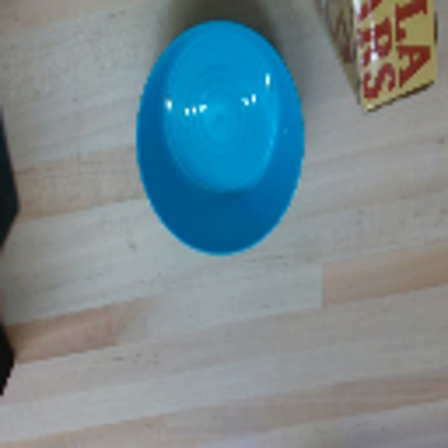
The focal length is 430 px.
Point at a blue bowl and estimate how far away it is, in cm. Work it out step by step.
Position in the image: (222, 131)
Opposite edges: (138, 138), (302, 138)
Apparent size = 302 - 138 = 164 px
Real size ~ 12.1 cm
Depth = focal length * real size / apparent size = 430 * 12.1 / 164 = 31.7 cm
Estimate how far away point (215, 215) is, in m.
0.338
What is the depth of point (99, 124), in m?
0.341
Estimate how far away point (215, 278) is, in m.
0.379
